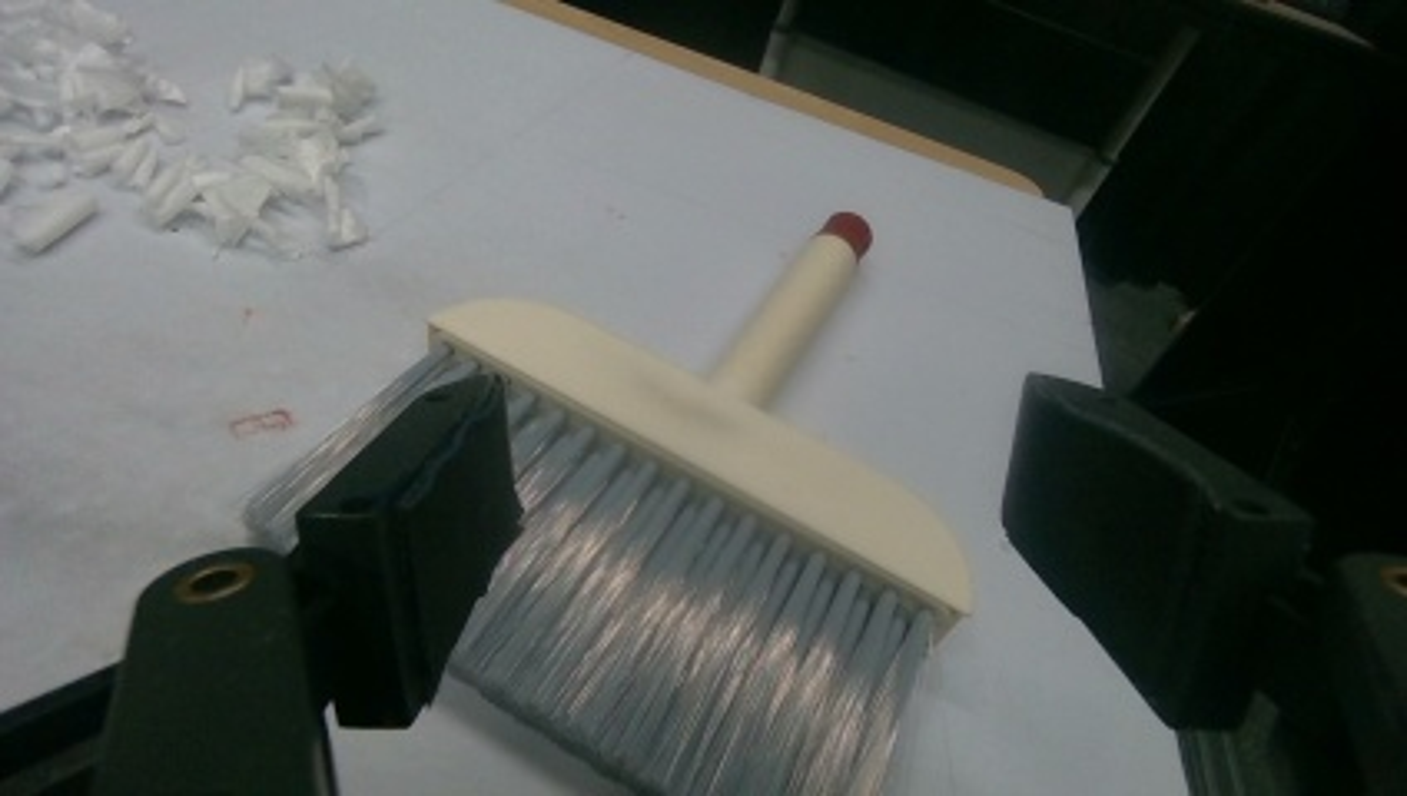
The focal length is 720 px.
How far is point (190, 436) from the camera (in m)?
0.182
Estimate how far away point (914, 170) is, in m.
0.423
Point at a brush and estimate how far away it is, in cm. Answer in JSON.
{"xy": [721, 605], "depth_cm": 17.3}
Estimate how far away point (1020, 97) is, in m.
1.514
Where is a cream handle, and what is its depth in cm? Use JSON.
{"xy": [748, 373], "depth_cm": 24.5}
